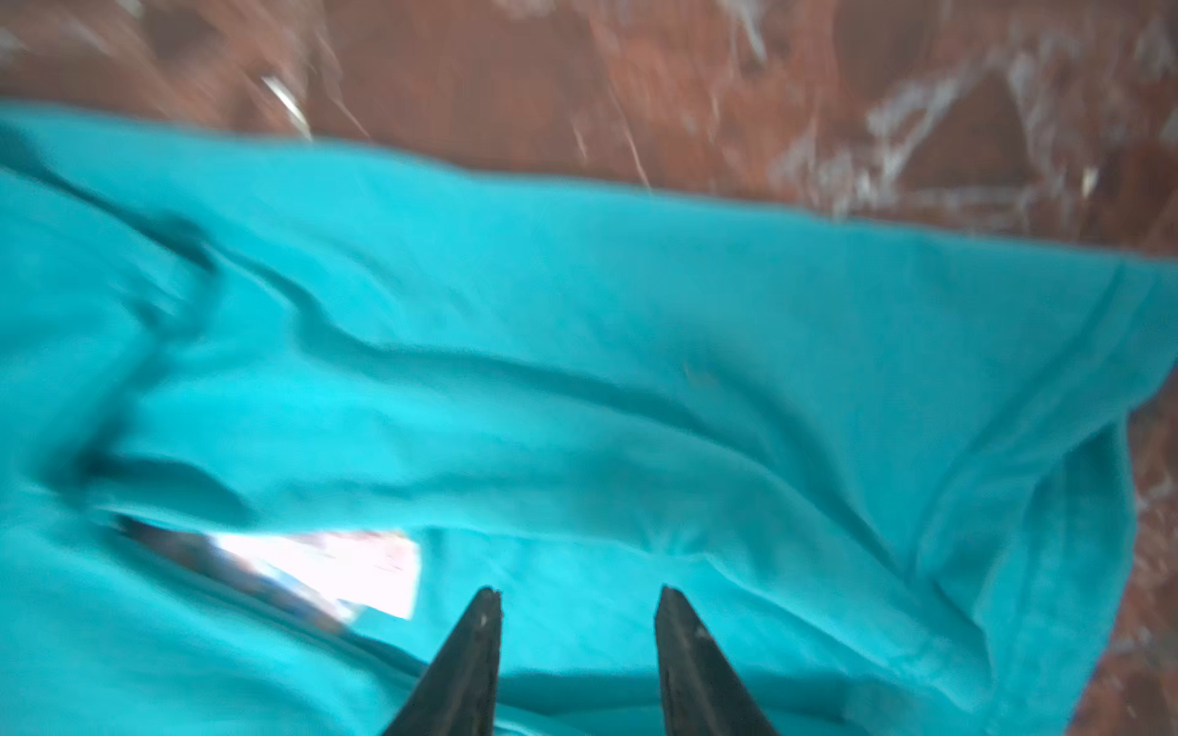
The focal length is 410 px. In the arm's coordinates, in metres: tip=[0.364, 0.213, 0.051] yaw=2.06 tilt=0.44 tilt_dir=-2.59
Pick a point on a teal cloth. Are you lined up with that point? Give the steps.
Teal cloth: at (783, 412)
Spot straight below the gripper: (575, 527)
Error right in the image ~ 0.070 m
Error up in the image ~ 0.035 m
Image right, in the arm's axes = (cos(yaw), sin(yaw)) = (cos(2.06), sin(2.06)) = (-0.470, 0.883)
Image up, in the arm's axes = (-sin(yaw), cos(yaw)) = (-0.883, -0.470)
Move = error right * image right + error up * image up = 0.070 * (-0.470, 0.883) + 0.035 * (-0.883, -0.470) = (-0.064, 0.045) m
Goal = tip + move = (0.364, 0.213) + (-0.064, 0.045) = (0.300, 0.258) m
Length of the move = sqrt((-0.064)**2 + 0.045**2) = 0.078 m
Lined up (within 0.02 m)? 0.078 >= 0.02, so no
